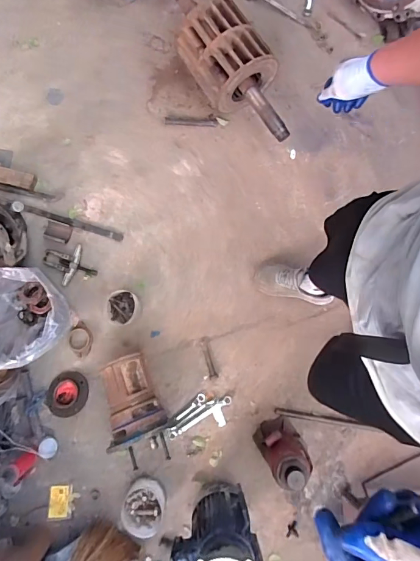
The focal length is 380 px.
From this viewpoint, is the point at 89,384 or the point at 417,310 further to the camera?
the point at 89,384

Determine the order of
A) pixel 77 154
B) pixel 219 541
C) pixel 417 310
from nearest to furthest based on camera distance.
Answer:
pixel 417 310
pixel 219 541
pixel 77 154

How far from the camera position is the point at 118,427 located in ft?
4.324

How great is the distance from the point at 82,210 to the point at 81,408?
77.6cm

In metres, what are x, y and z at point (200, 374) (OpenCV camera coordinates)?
(-0.042, 0.345, 1.519)

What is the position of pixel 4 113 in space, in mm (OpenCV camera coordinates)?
(-965, -788, 1671)

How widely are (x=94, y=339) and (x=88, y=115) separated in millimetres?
1006

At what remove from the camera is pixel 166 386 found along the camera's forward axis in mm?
1495

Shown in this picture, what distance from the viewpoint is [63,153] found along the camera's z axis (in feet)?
5.349

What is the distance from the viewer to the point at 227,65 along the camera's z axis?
4.592 feet

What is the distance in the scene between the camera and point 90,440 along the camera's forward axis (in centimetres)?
151.4

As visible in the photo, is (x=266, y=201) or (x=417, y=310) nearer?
(x=417, y=310)

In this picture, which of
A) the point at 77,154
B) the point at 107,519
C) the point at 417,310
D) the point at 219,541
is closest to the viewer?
the point at 417,310

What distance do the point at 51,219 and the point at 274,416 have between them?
119.2cm

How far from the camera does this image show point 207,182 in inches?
63.03

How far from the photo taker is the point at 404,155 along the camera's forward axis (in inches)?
64.16

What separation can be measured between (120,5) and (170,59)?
421 mm

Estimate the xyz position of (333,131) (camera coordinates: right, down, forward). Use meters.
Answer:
(0.551, -0.675, 1.659)

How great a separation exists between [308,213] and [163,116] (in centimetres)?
76.8

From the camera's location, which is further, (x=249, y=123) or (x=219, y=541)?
(x=249, y=123)

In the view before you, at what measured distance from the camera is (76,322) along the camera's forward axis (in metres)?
1.484

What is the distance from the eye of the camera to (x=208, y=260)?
1.571m

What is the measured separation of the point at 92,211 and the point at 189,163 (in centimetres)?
46.2
